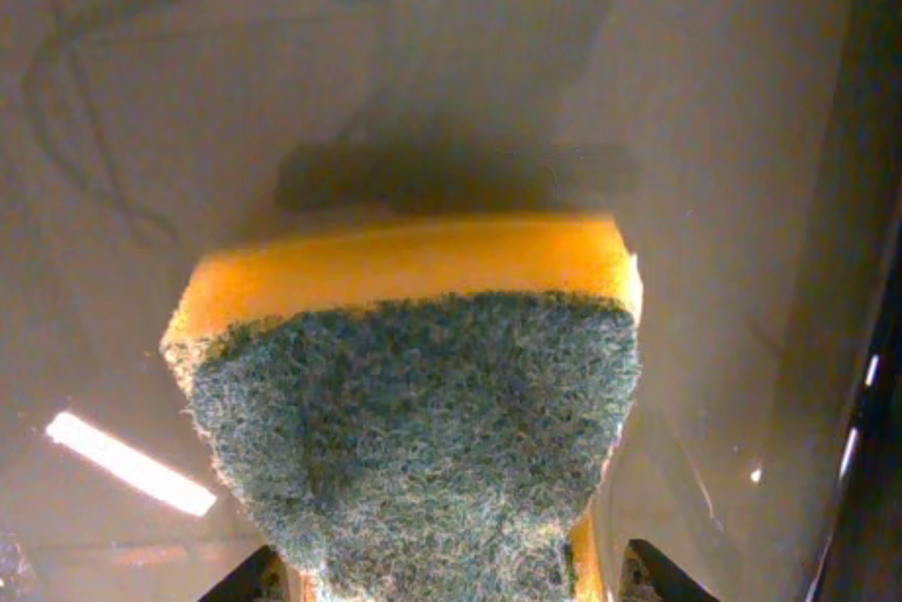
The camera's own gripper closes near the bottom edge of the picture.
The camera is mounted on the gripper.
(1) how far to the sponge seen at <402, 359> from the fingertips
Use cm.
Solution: About 4.2 centimetres
